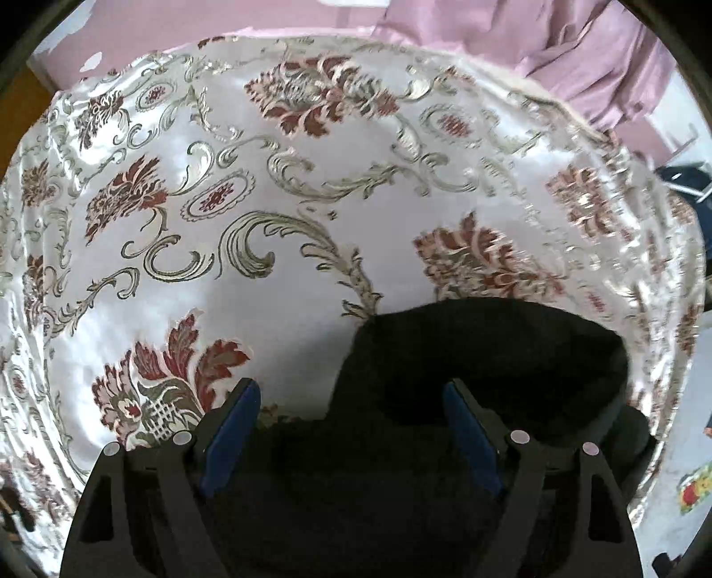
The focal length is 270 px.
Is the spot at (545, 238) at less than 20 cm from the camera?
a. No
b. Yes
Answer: a. No
